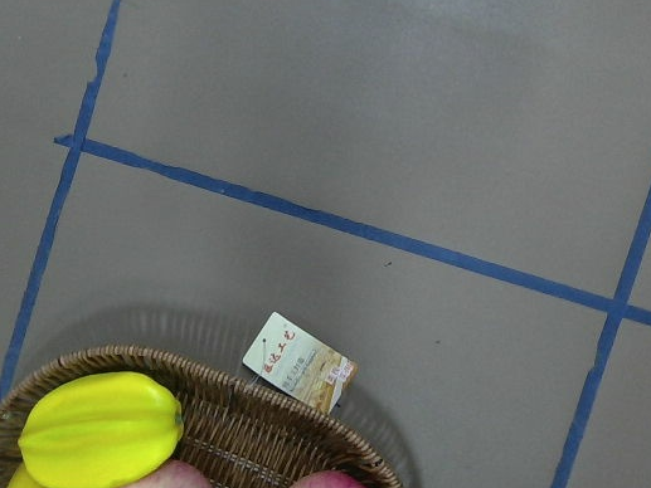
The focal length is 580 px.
**what is distance of the spot at column 87, row 142 to the camera
A rough figure will do. Write numbers in words.**
Forty-two centimetres.

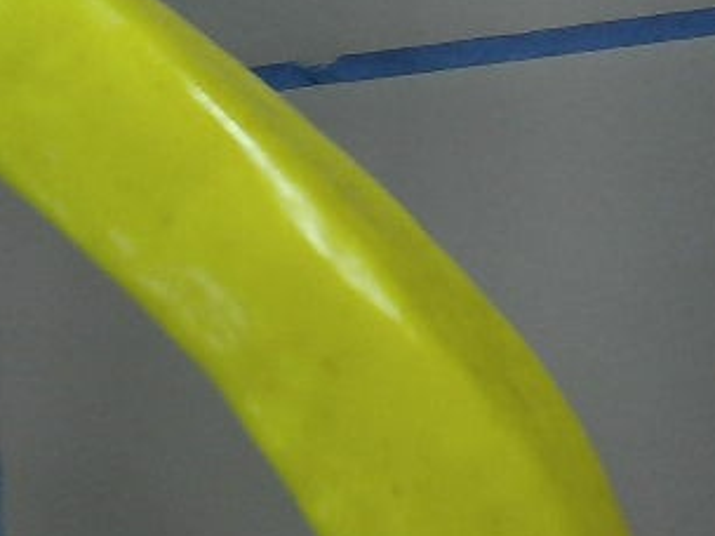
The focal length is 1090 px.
**what is distance of the spot at column 212, row 302 to the camera
A rough figure will do. Write numbers in words.**
Twelve centimetres.

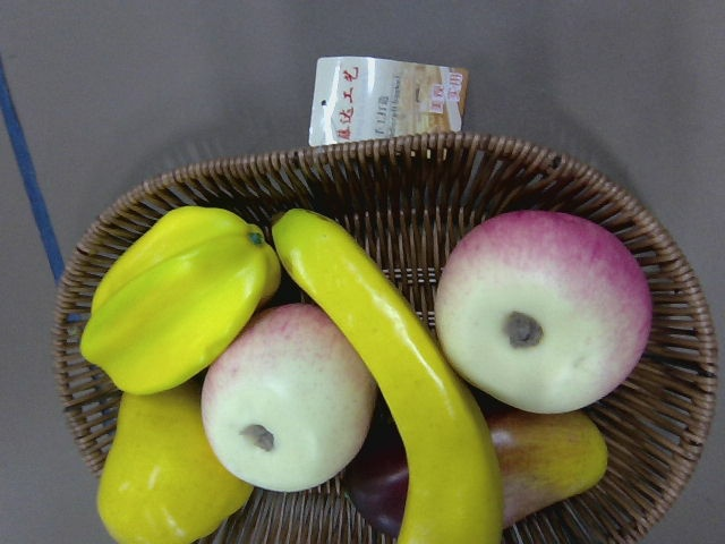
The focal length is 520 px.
**what is distance of the spot at column 462, row 526 to the camera
A rough figure will do. Write numbers in words.**
Nineteen centimetres.

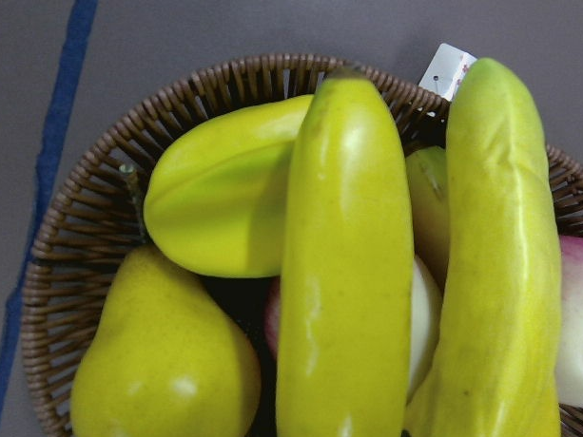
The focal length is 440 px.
**what is distance of the spot at column 537, row 73 to the camera
A rough figure will do. Write numbers in words.**
Twenty-six centimetres.

